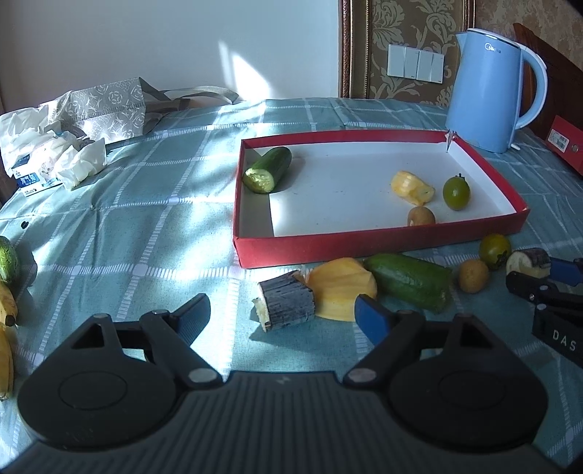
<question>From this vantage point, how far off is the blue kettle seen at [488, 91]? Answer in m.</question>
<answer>0.339 metres</answer>
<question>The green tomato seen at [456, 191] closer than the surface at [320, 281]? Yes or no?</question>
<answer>no</answer>
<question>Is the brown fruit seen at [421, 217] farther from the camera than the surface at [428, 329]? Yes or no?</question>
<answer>yes</answer>
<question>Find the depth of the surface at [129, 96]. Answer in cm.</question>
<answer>40.9 centimetres</answer>
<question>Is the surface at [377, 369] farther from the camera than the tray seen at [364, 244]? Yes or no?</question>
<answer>no</answer>
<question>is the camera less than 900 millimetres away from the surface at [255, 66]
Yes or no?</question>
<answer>yes</answer>
